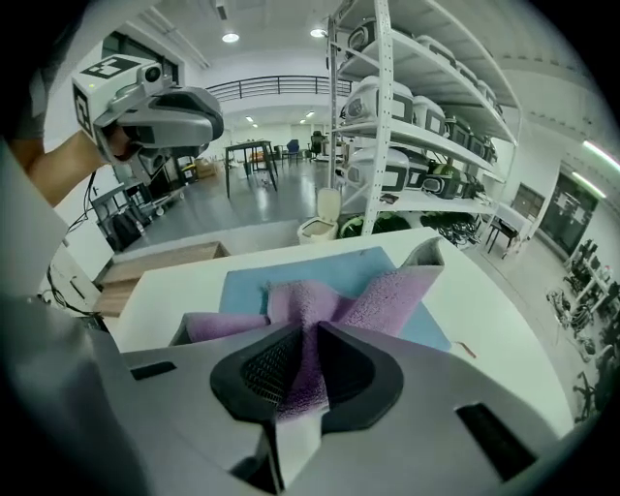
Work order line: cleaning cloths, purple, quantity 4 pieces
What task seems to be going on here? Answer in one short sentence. Someone seems to be handling a cloth with a gripper, perhaps to fold it.
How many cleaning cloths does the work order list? 4 pieces
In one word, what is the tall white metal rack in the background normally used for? Storage
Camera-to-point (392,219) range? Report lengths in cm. Its depth is about 107 cm.
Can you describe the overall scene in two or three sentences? A gripper holds a purple cloth above a white table with a blue mat on it. Behind the table is a large indoor workspace with tall white metal shelves full of bulky items. On the left, a person's arm is next to another grey device with black-and-white square markers.
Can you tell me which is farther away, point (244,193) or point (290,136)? Point (290,136) is further.
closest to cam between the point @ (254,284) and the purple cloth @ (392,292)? That would be the purple cloth.
